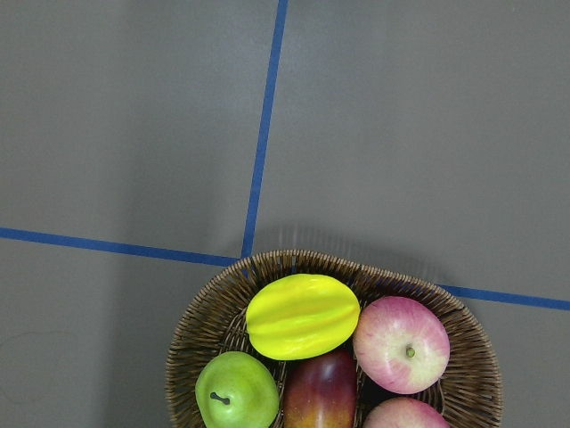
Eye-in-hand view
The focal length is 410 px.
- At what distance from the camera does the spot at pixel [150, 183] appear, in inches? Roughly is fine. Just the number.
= 17
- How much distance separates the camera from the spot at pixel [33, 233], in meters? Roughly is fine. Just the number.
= 0.41
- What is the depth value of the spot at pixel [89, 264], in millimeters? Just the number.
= 415
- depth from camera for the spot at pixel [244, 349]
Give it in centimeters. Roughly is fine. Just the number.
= 40
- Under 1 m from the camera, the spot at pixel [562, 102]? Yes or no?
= Yes
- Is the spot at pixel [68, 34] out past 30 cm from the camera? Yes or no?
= Yes
